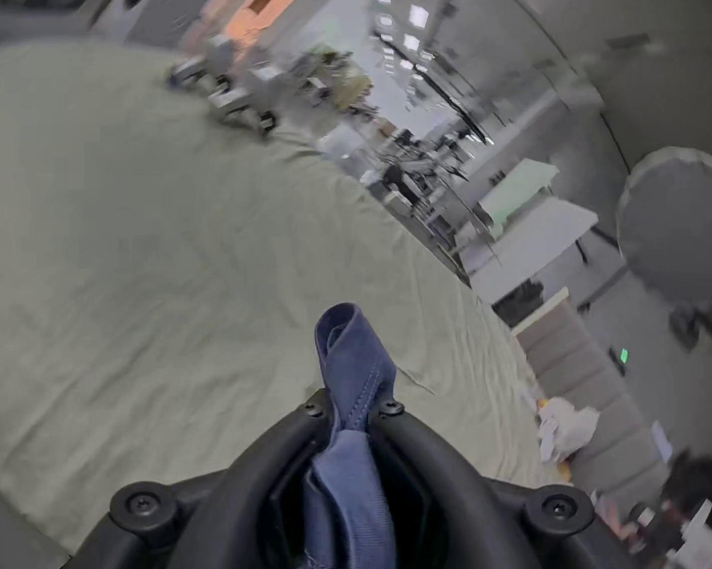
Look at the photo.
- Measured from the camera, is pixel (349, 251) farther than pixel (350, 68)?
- No
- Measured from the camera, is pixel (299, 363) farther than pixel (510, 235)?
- No
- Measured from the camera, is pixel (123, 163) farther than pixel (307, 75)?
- No
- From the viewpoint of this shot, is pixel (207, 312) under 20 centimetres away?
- No
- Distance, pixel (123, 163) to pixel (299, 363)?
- 36.7 centimetres
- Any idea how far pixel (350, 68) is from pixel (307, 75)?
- 154.2 centimetres
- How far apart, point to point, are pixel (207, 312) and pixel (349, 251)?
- 38.0 centimetres
